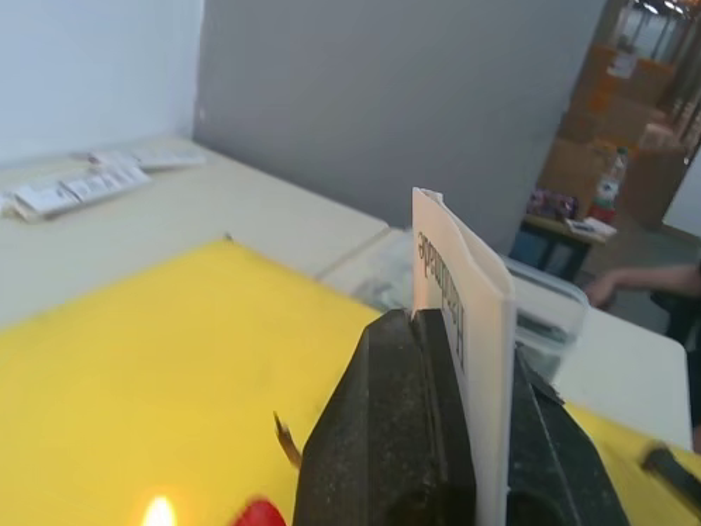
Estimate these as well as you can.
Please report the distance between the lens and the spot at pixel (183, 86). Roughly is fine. 87cm.
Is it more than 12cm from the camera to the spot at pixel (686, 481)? Yes.
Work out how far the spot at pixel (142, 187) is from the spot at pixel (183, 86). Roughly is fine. 26cm.
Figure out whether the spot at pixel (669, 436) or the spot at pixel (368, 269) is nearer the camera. The spot at pixel (669, 436).
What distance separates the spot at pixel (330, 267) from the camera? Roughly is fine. 60cm.
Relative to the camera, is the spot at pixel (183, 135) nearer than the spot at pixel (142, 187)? No.
